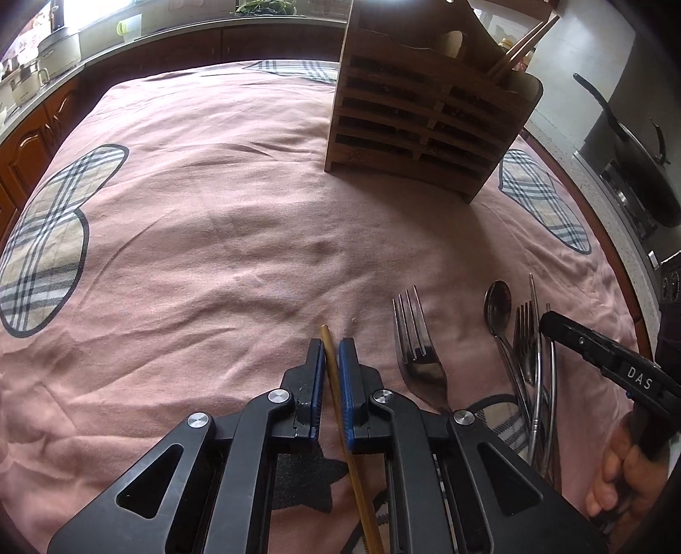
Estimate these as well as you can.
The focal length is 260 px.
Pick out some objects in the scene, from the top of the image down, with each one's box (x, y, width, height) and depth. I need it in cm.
1. wooden utensil holder: [325, 0, 217, 202], 14.8 cm
2. metal spoon: [484, 280, 48, 151], 14.3 cm
3. silver fork: [392, 286, 60, 128], 12.5 cm
4. silver fork: [513, 301, 22, 86], 14.2 cm

